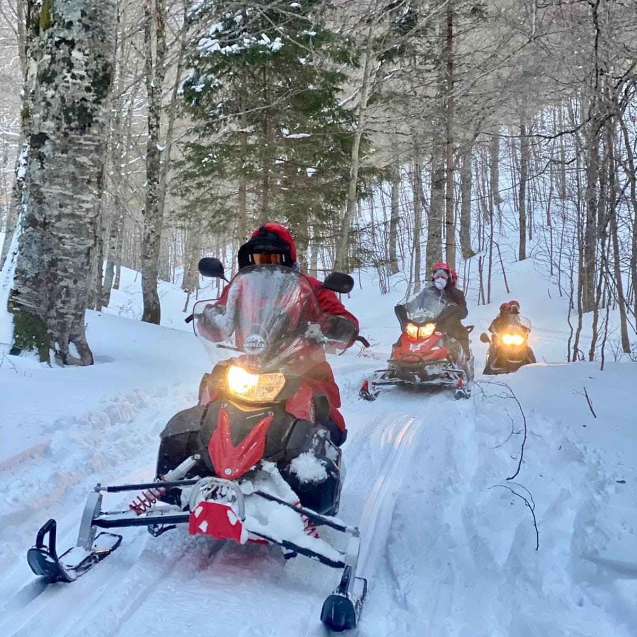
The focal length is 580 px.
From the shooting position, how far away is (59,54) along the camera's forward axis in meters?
6.11

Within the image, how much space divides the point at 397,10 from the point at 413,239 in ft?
44.1

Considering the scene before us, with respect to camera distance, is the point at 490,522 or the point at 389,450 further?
the point at 389,450

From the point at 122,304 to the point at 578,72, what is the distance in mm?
18853

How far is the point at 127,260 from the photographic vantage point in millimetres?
49969

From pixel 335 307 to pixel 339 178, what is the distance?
11024 millimetres

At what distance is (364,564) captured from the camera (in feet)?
10.1

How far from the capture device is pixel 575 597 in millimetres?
2691

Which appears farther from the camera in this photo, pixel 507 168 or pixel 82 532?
pixel 507 168

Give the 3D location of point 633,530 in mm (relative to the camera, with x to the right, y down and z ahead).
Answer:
(1705, 1147, 3131)

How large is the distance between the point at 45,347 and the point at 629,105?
681cm

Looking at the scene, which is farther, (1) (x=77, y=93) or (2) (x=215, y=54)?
(2) (x=215, y=54)

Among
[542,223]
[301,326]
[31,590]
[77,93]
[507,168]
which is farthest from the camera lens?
[542,223]

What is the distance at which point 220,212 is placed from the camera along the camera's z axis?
46.7 feet

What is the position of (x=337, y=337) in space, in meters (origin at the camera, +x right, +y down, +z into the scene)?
(0.12, 0.12, 3.57)

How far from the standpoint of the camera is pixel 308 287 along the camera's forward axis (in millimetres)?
3635

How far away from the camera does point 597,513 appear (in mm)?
3369

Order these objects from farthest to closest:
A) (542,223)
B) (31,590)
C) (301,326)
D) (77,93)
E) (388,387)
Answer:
(542,223) > (388,387) > (77,93) > (301,326) > (31,590)

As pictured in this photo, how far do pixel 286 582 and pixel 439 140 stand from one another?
14404 mm

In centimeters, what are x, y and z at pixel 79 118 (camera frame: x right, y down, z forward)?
(-256, -214, 619)

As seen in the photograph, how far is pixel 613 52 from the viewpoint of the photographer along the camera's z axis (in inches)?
214

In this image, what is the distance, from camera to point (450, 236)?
14.1 metres

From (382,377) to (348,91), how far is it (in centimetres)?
1283
